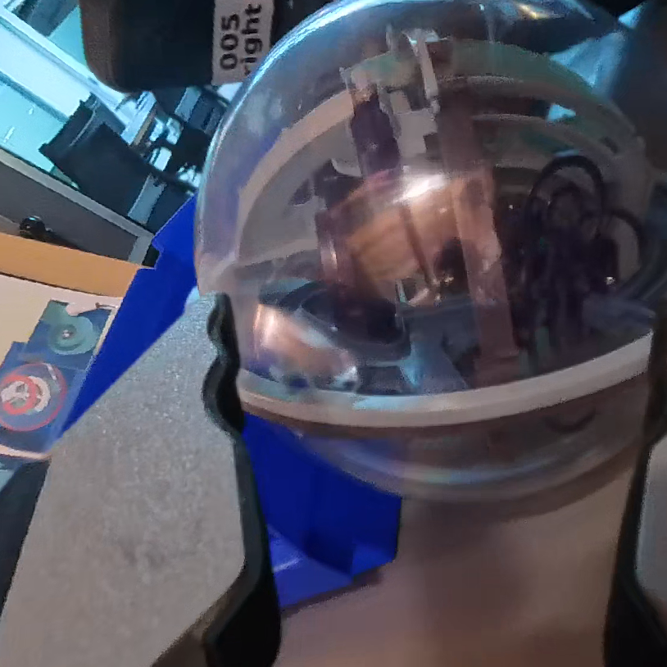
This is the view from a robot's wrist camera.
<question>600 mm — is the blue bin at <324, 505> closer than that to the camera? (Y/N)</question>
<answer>Y</answer>
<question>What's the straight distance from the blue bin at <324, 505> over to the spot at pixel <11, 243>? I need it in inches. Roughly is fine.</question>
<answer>approximately 16 in</answer>
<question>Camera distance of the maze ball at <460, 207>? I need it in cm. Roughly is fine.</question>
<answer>approximately 13 cm</answer>
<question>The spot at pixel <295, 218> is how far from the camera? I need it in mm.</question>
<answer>approximately 150 mm</answer>
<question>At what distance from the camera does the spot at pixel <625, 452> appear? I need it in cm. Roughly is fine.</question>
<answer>approximately 21 cm</answer>
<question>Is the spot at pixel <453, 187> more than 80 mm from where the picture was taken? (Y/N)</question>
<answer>Y</answer>
